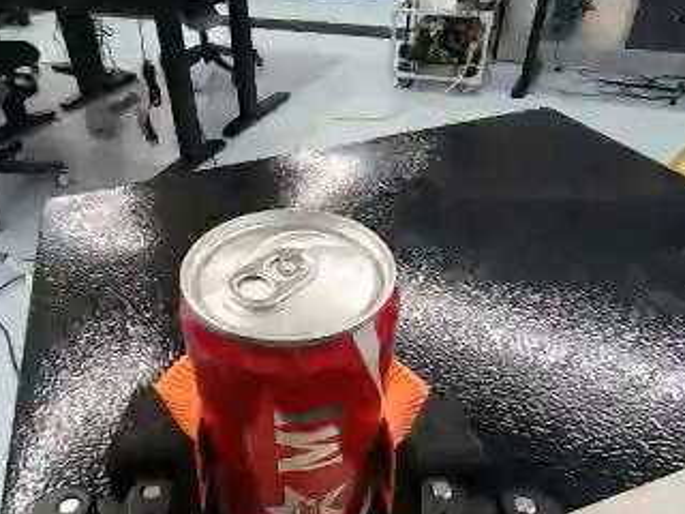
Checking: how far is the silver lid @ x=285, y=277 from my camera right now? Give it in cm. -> About 12.8 centimeters from the camera.
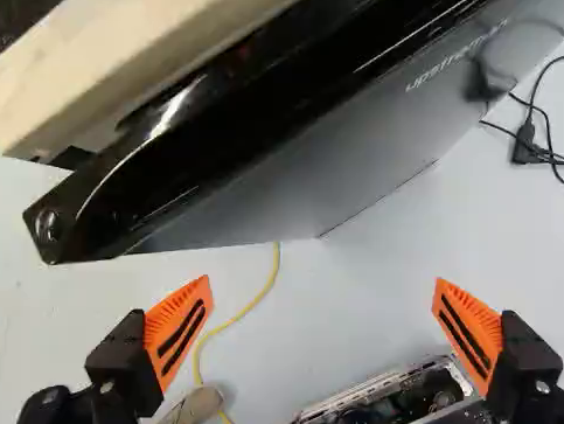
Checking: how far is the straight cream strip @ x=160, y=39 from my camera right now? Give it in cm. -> About 13.9 centimeters from the camera.
